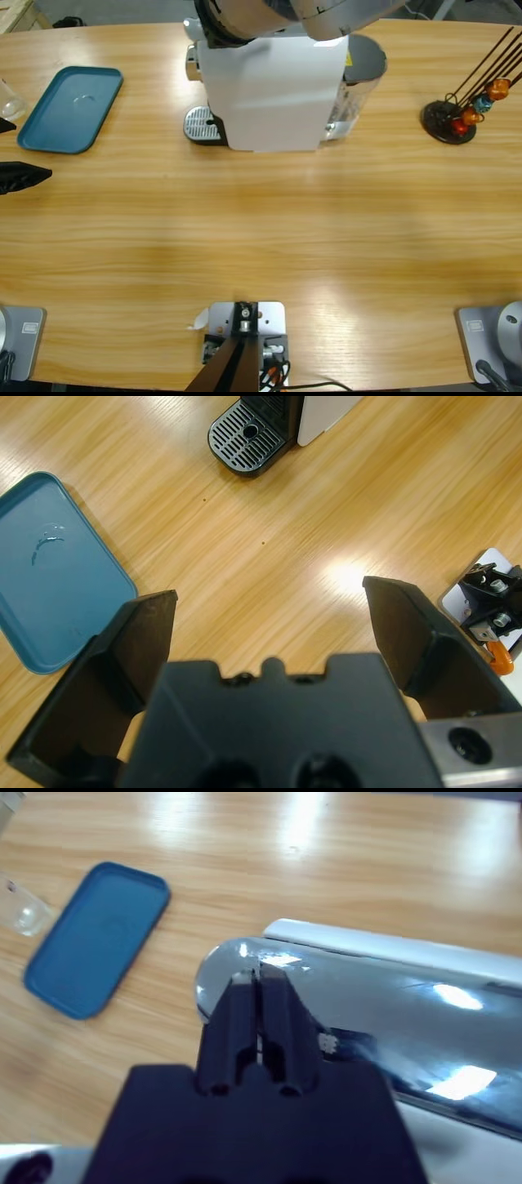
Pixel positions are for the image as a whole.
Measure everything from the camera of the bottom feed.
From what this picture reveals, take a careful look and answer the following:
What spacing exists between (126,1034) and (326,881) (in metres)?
0.314

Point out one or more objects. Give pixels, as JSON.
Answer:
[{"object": "silver lever", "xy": [403, 1032]}]

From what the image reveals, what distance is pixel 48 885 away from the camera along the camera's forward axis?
46.2 cm

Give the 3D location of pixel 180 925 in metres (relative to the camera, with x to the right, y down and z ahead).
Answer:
(-0.109, -0.085, 0.388)

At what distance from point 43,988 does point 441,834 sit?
1.831 ft

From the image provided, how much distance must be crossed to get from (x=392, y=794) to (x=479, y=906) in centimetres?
18.3

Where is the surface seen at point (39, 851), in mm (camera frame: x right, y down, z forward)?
(-384, -236, 491)

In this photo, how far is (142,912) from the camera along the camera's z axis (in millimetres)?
406

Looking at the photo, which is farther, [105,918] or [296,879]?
[105,918]

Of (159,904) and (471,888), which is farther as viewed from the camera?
(159,904)

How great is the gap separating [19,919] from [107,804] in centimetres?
24.0

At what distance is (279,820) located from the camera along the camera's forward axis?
40.2cm

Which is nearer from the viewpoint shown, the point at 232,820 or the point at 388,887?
the point at 388,887

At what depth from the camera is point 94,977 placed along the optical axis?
1.285ft

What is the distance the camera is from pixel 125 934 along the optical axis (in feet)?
1.319

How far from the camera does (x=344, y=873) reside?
359 millimetres

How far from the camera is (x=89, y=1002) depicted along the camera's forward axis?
0.382 metres

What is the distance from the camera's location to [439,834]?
1.137 feet
